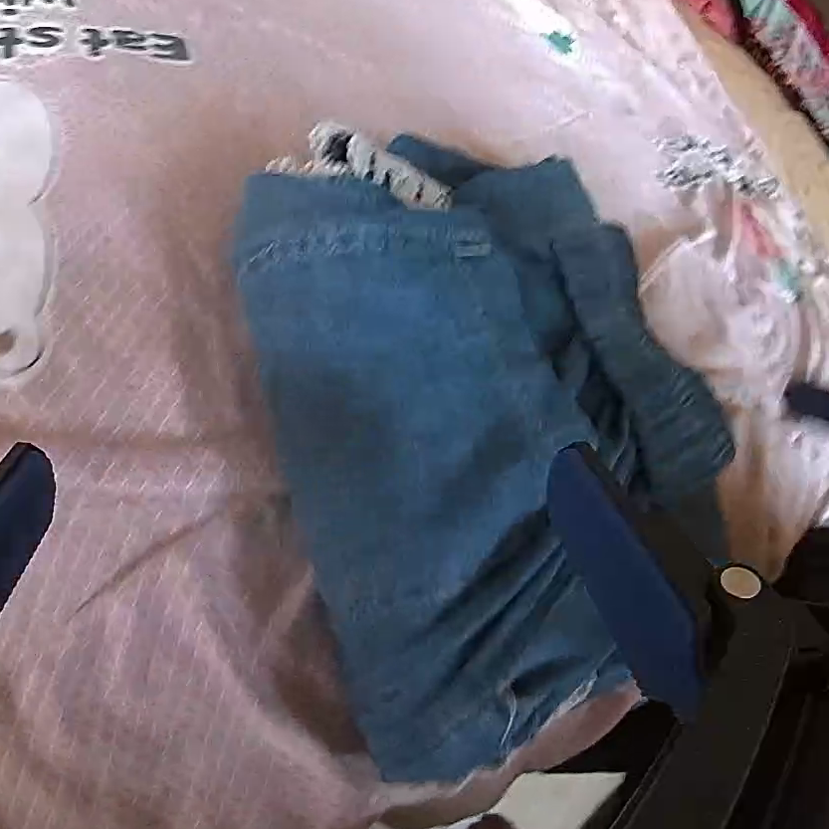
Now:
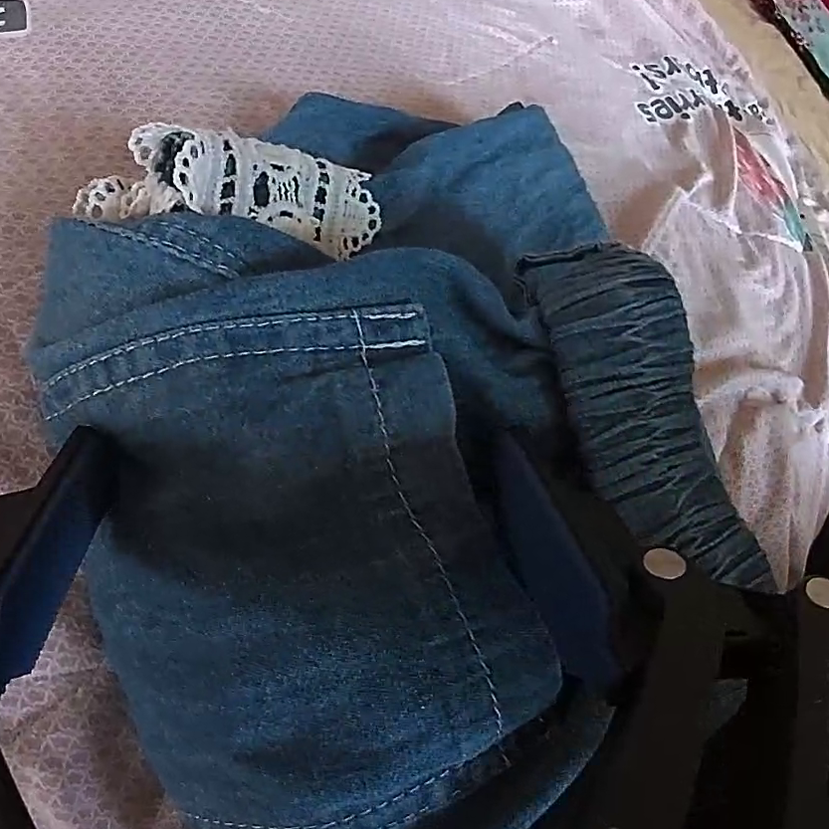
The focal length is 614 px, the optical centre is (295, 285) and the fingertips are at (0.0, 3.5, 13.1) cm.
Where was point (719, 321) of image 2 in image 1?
[710, 341]
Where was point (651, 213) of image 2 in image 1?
[655, 252]
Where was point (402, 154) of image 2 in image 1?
[466, 184]
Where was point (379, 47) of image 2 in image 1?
[450, 108]
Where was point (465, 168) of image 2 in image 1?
[512, 196]
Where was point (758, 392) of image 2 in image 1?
[741, 400]
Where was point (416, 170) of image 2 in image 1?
[476, 194]
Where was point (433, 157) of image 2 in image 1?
[488, 187]
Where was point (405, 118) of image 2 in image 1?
[468, 161]
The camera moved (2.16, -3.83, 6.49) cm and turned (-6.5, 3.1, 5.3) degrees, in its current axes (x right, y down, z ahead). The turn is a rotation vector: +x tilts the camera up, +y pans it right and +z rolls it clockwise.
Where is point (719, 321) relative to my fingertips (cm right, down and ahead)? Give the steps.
Same point in image 1: (710, 341)
Lens distortion: large, but it has little effect on this depth
With the camera's turn undone = (710, 341) rotated by (6.5, -3.1, -5.3) degrees = (663, 235)
Shift in y = 235 − 321 = -86 px
Pixels from centre = 235 − 285 = -50 px
Depth = (focal length × move down − pixels from centre × move ahead) / shift = (614 × (-3.83) − (-50) × 6.49) / (-86) = (-2351.62 − (-324.5)) / (-86) = -2027.12 / (-86) = 23.6 cm
Right of the camera ≈ 19.7 cm
Down from the camera ≈ 1.7 cm
From the fingertips = (right, down, depth) − fingertips = (19.7, 1.7, 23.6) − (0.0, 3.5, 13.1) = (19.7, -1.8, 10.5) cm
If I closed now, would that point be between the fingertips? no
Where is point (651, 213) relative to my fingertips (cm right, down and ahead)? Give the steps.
Same point in image 1: (655, 252)
Lens distortion: large, but it has little effect on this depth
With the camera's turn undone = (655, 252) rotated by (6.5, -3.1, -5.3) degrees = (609, 152)
Shift in y = 152 − 213 = -61 px
Pixels from centre = 152 − 285 = -133 px
Depth = (focal length × move down − pixels from centre × move ahead) / shift = (614 × (-3.83) − (-133) × 6.49) / (-61) = (-2351.62 − (-863.17)) / (-61) = -1488.45 / (-61) = 24.4 cm
Right of the camera ≈ 16.2 cm
Down from the camera ≈ -3.3 cm
From the fingertips = (right, down, depth) − fingertips = (16.2, -3.3, 24.4) − (0.0, 3.5, 13.1) = (16.2, -6.8, 11.3) cm
If I closed now, would that point be between the fingertips? no
